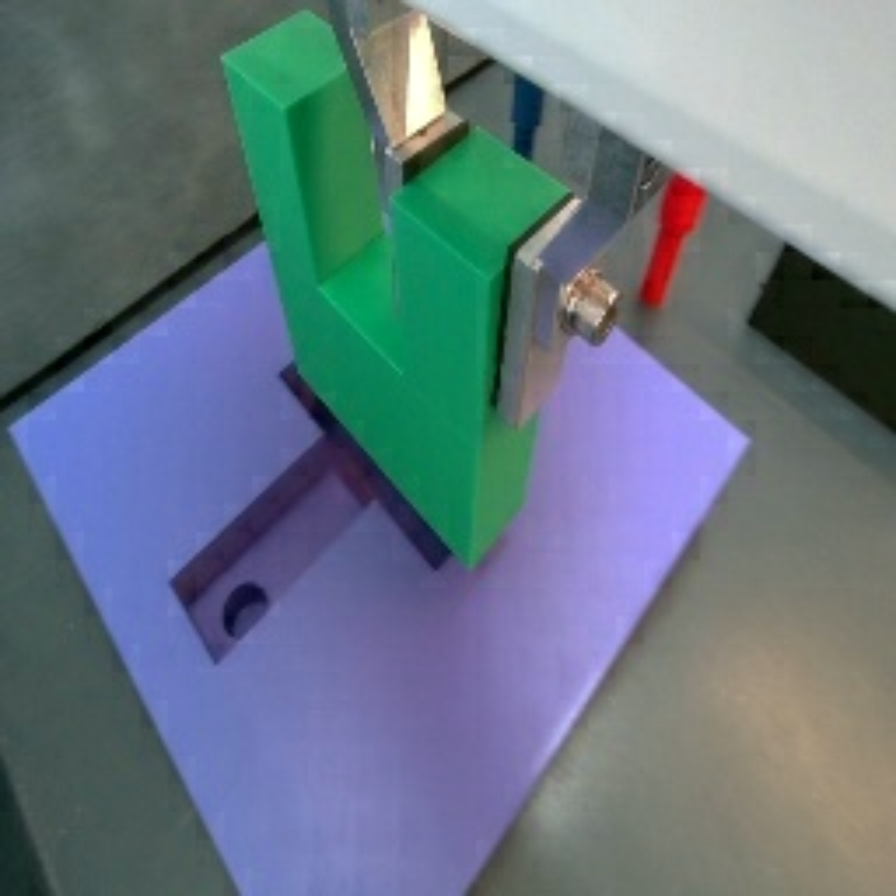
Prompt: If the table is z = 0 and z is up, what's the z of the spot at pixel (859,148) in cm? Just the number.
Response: 21.2

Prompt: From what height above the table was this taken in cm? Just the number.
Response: 24.4

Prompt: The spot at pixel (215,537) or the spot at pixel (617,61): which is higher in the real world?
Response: spot at pixel (617,61)

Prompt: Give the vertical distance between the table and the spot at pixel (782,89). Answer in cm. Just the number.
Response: 21.3

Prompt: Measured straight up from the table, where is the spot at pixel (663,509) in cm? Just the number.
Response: 5.4

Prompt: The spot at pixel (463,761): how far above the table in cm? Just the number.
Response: 5.3

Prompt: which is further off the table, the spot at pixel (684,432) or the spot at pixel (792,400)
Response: spot at pixel (684,432)

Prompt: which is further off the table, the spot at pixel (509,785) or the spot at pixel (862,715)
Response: spot at pixel (509,785)

